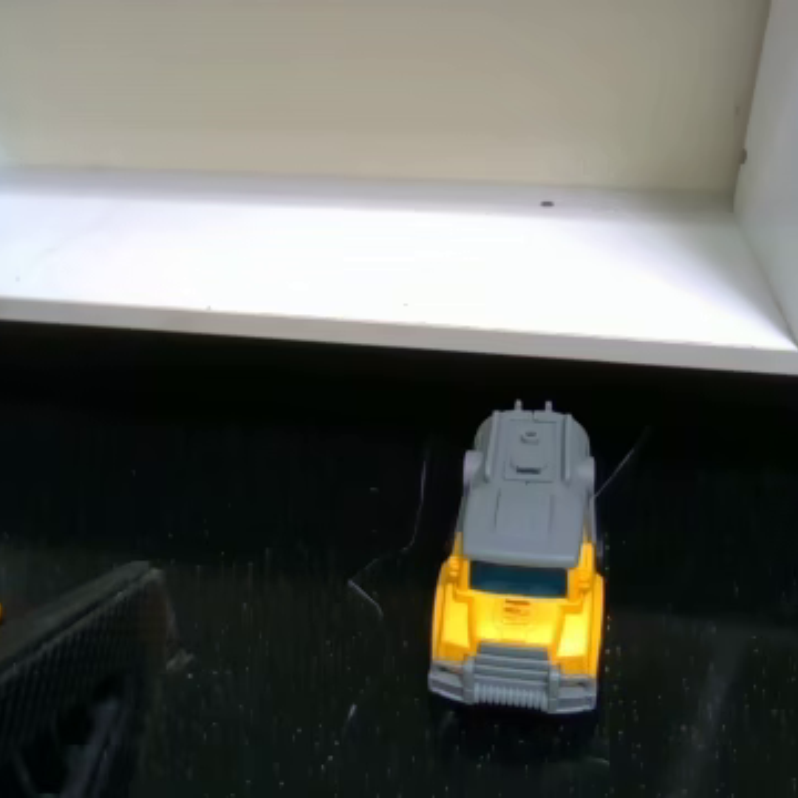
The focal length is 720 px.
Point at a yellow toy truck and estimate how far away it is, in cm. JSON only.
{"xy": [517, 619], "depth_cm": 23.4}
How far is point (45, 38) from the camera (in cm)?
45.5
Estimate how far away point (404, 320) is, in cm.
30.8
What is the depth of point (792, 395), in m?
0.42
